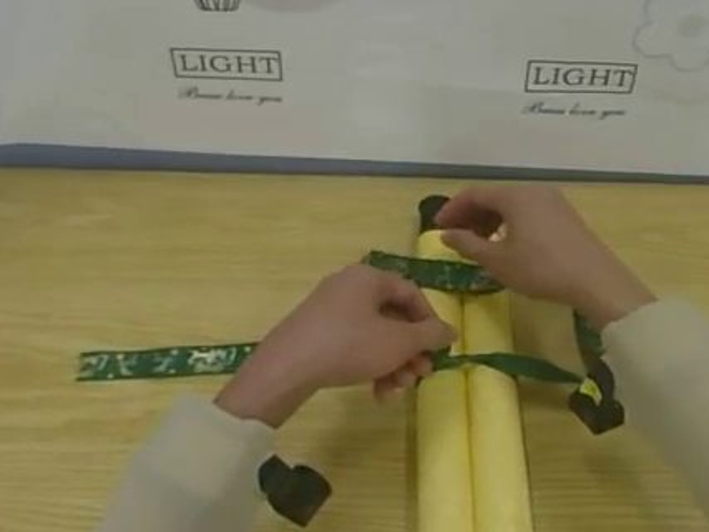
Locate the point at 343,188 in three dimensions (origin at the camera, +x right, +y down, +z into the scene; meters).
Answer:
(-0.010, -0.079, 0.761)

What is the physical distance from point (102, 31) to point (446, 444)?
437 millimetres

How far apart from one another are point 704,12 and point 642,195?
0.656 feet

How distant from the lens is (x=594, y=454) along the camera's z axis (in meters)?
0.58

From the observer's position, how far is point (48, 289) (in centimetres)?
69.2

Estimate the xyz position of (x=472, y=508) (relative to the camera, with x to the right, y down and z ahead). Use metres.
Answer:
(0.072, 0.160, 0.531)

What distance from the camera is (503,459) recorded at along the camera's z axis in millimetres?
550

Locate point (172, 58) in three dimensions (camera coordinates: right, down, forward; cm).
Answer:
(-15.0, -19.0, 67.5)

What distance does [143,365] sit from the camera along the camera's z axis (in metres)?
0.65

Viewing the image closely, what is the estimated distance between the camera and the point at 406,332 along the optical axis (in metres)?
0.50

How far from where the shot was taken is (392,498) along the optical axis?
570 millimetres

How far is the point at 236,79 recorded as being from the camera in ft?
2.25

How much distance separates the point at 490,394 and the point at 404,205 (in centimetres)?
22.7

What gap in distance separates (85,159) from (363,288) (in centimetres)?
40.3

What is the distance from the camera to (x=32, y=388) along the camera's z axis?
0.64 metres

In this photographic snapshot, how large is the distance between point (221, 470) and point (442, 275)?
265mm

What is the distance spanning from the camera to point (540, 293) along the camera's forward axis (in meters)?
0.54
